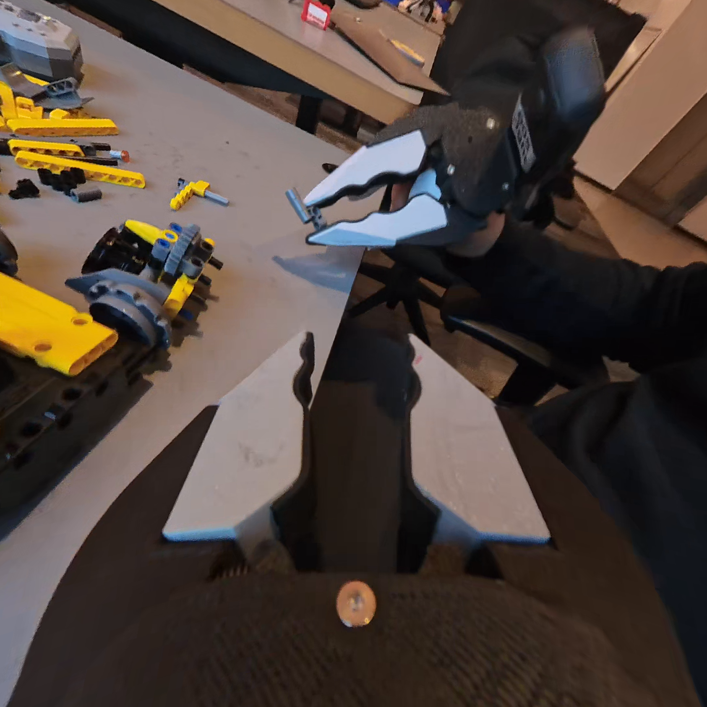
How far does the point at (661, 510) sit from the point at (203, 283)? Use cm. approx. 27.6 cm
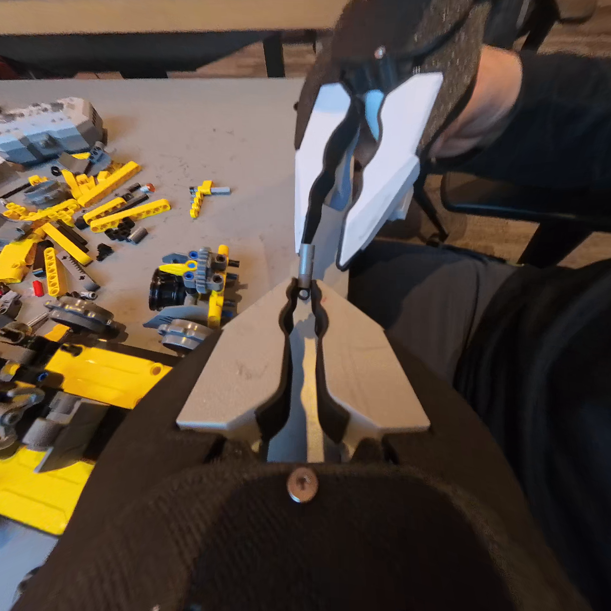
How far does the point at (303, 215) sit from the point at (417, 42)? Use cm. approx. 9.9 cm
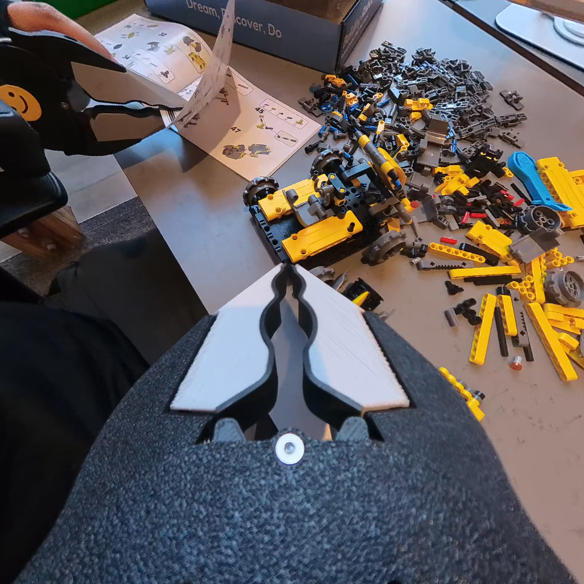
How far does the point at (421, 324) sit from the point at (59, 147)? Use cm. approx. 38.8 cm
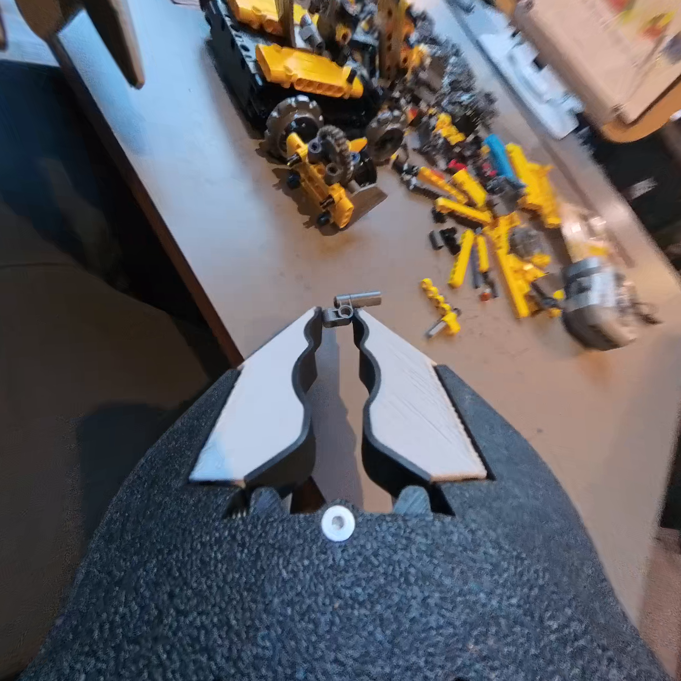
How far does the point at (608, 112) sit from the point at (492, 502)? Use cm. approx. 63.3 cm
